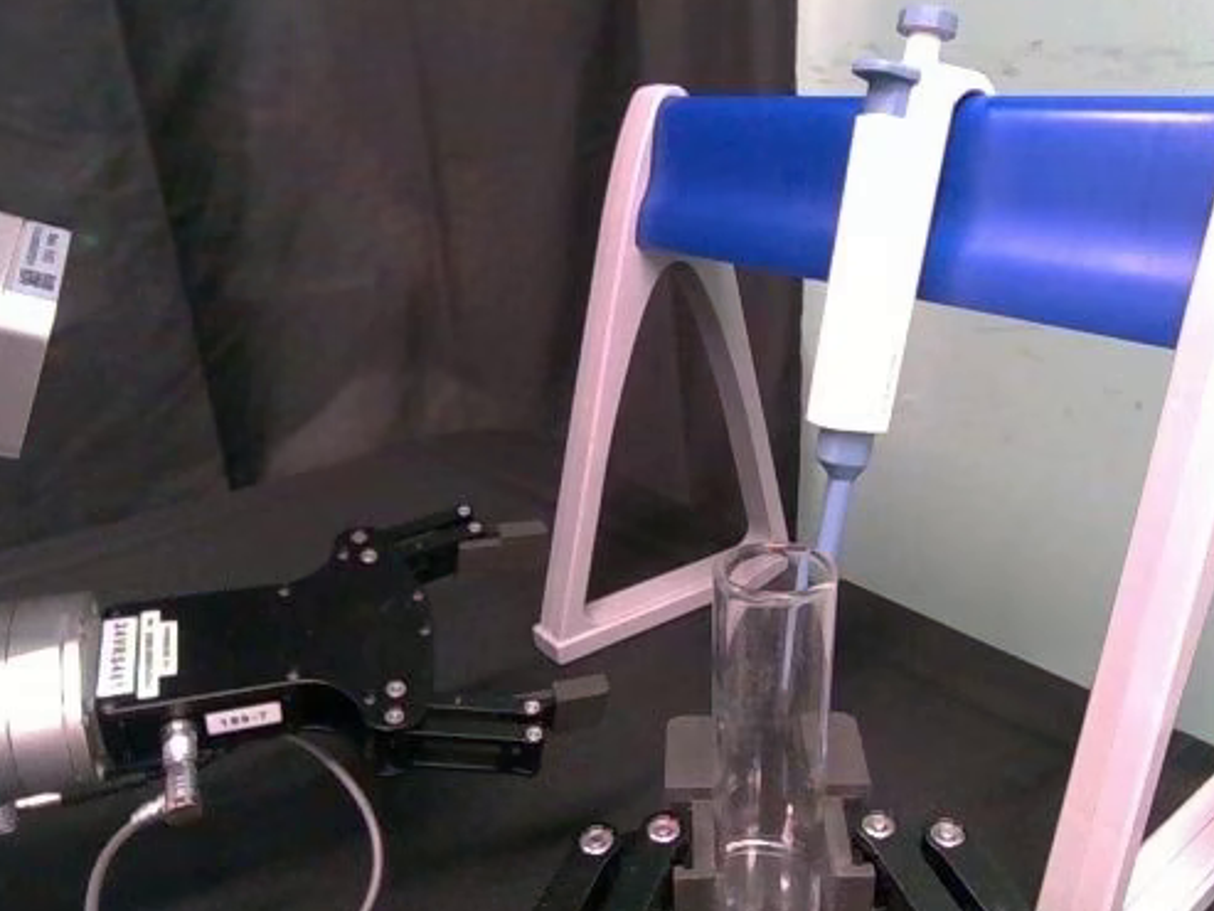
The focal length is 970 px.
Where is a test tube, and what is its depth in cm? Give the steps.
Position in the image: (774, 599)
Endpoints: (716, 742), (825, 744)
Size in the image = sqrt((825 - 716)**2 + (744 - 742)**2) = 109 px
Real size ~ 1.6 cm
Distance from the camera = focal length * real size / size in the image = 970 * 1.6 / 109 = 14.2 cm
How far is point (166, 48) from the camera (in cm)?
61.1
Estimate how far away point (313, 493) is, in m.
0.709
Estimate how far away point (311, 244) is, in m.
0.709
